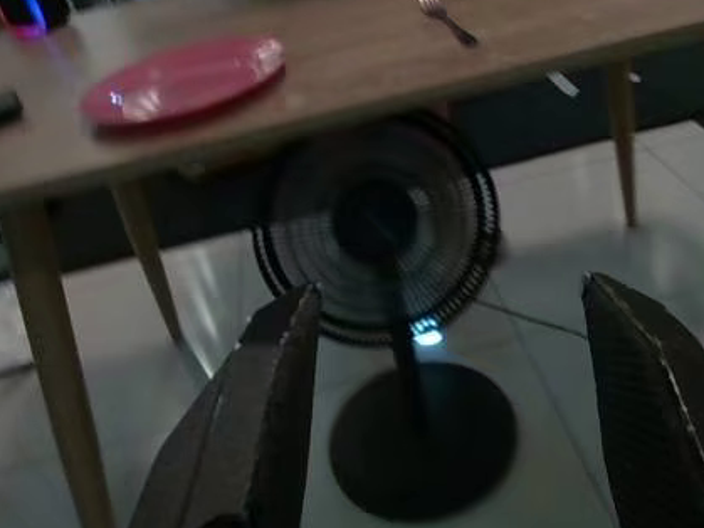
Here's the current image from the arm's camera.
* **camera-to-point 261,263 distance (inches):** 34.9
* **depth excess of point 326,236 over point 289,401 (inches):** 32.3
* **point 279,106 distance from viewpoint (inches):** 23.9
